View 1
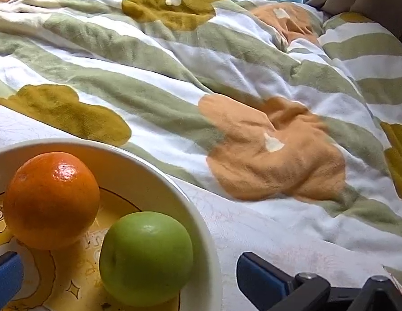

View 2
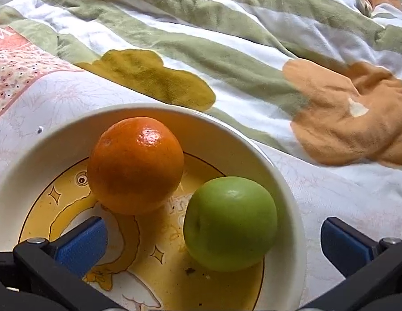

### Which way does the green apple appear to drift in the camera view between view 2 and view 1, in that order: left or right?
left

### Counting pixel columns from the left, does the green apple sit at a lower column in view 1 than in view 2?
yes

